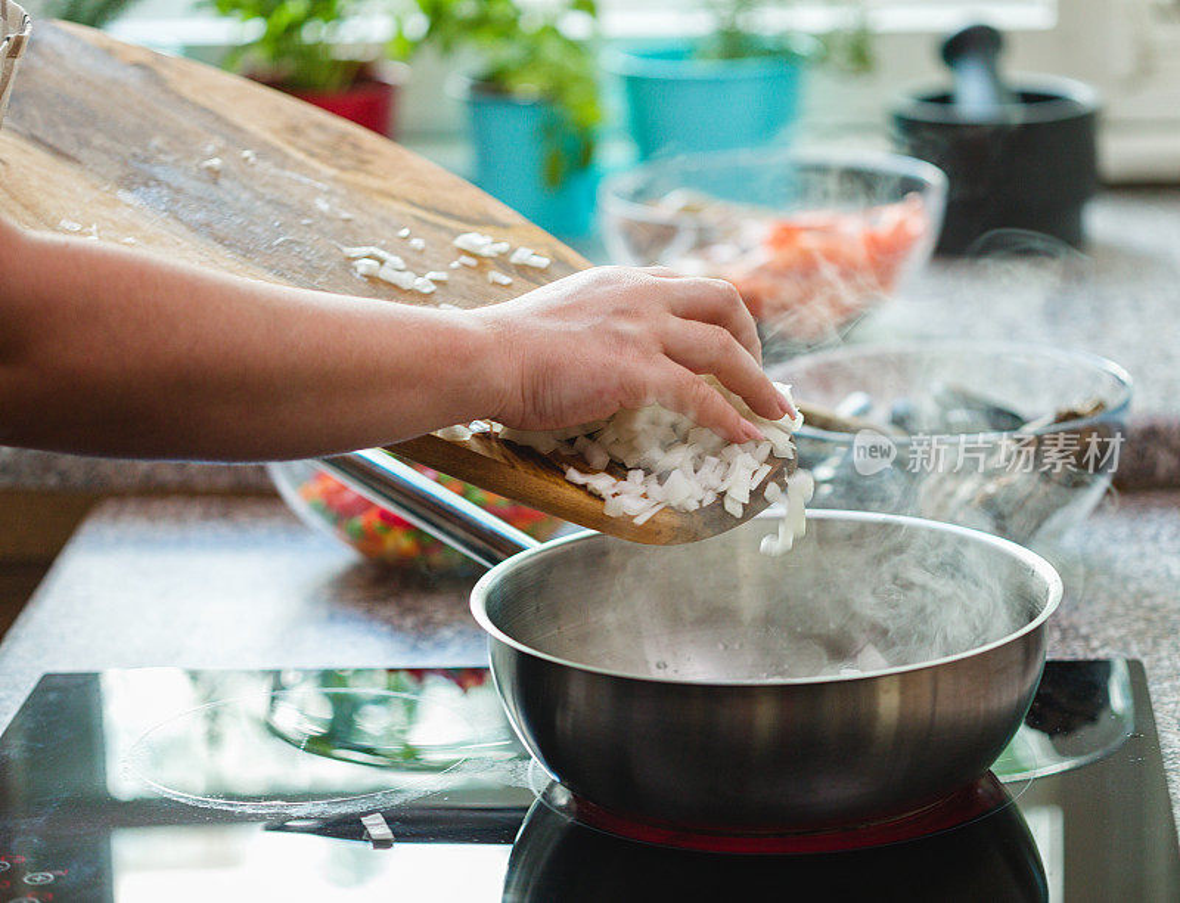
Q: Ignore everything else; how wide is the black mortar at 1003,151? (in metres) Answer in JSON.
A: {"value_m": 0.15}
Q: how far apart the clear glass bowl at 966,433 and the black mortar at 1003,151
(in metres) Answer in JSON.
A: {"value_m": 0.47}
